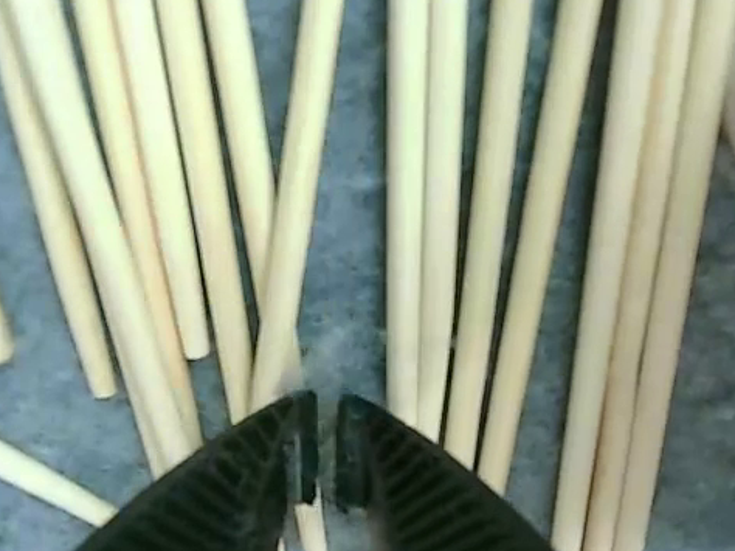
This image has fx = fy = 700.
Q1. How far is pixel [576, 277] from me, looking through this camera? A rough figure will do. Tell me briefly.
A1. About 0.12 m.

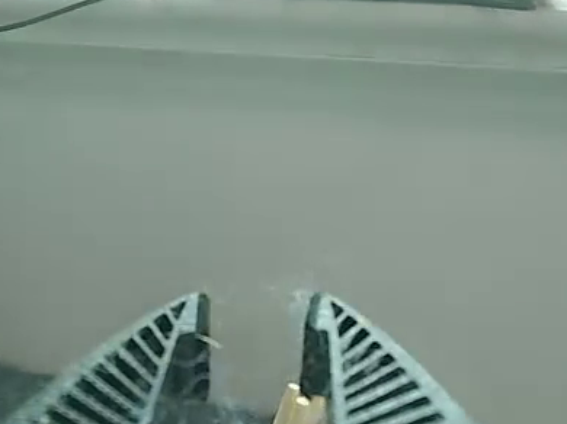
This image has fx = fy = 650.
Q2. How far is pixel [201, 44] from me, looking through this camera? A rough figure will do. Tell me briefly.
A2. About 0.33 m.

